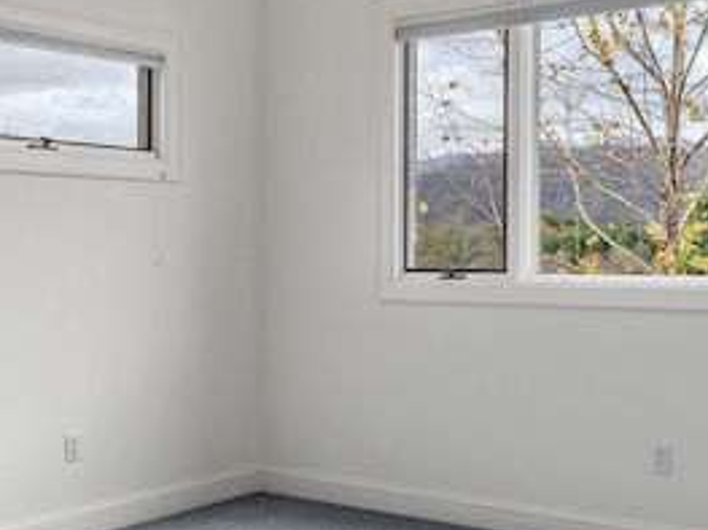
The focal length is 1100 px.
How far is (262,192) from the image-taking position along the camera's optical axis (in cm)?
499

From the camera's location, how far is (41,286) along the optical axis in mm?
4131

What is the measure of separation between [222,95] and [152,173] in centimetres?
54

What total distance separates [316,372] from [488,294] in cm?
95

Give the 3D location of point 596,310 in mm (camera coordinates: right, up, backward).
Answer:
(885, -167, -3941)

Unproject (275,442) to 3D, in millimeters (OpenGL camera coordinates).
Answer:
(-346, -801, -4972)

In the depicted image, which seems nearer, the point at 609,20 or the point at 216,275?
the point at 609,20

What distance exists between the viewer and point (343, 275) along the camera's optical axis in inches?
185

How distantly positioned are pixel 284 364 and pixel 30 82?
1626 mm

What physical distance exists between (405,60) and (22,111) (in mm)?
1529

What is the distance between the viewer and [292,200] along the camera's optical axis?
489 centimetres

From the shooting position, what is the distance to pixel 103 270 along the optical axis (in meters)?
4.35

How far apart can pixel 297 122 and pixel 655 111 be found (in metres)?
1.64

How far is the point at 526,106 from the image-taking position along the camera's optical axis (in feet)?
13.9

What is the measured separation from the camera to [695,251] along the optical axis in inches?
150

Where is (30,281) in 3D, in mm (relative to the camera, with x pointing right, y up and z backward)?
(-1174, -59, -4094)

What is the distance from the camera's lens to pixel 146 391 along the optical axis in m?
4.53

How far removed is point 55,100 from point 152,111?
463mm

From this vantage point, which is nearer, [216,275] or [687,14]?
[687,14]

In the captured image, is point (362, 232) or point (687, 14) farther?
point (362, 232)

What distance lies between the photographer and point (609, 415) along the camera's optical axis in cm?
390
